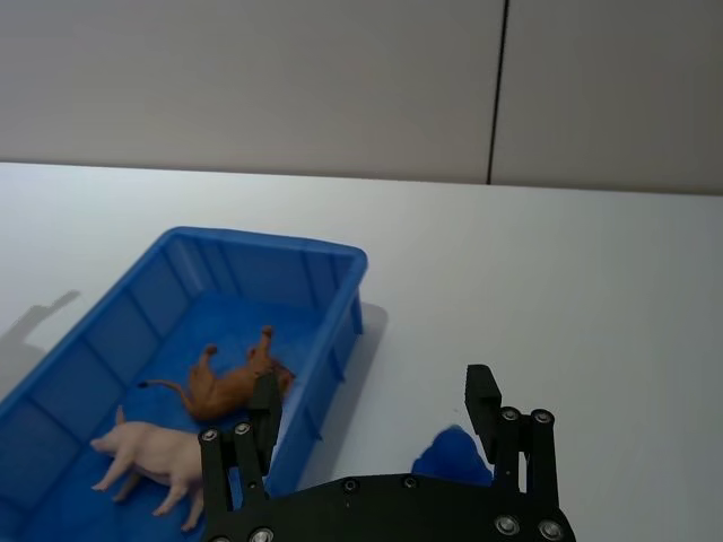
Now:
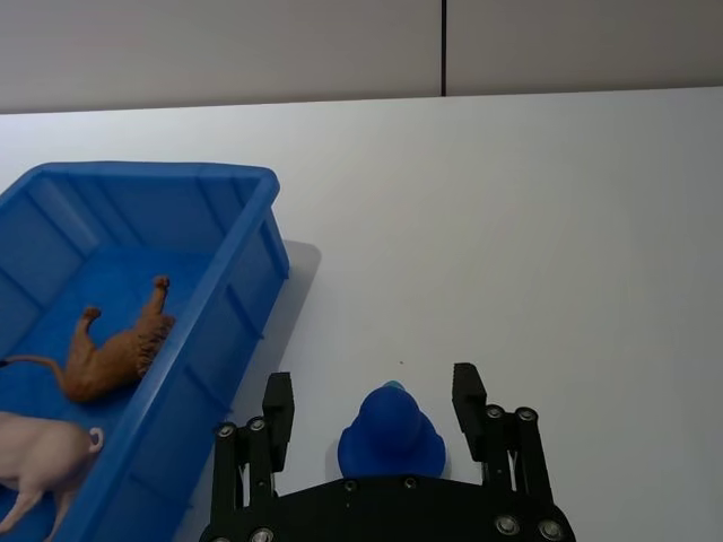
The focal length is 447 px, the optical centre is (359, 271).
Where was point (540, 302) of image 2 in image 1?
[568, 372]
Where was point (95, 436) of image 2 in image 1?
hidden
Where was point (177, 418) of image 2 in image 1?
[294, 440]
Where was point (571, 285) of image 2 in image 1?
[593, 360]
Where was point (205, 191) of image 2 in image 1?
[304, 260]
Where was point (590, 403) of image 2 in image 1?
[606, 459]
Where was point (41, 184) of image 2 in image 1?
[173, 243]
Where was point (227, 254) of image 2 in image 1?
[333, 318]
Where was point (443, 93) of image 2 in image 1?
[488, 181]
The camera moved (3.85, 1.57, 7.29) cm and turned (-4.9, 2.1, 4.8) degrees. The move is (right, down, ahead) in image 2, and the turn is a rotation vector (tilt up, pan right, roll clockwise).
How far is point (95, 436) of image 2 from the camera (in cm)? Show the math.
In image 1: hidden, so can't triangulate
Depth by eye ≈ 21.8 cm
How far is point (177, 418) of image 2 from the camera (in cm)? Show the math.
In image 1: (294, 440)
Lens distortion: small
With the camera's turn undone = (294, 440) rotated by (4.9, -2.1, -4.8) degrees = (292, 404)
Disparity in x = 292 - 177 = 115 px
Pixels from centre = 292 - 359 = -67 px
Depth = (focal length × move right - pixels from centre × move ahead) / disparity = (447 × 3.85 - (-67) × 7.29) / 115 = (1720.95 - (-488.43)) / 115 = 2209.38 / 115 = 19.2 cm
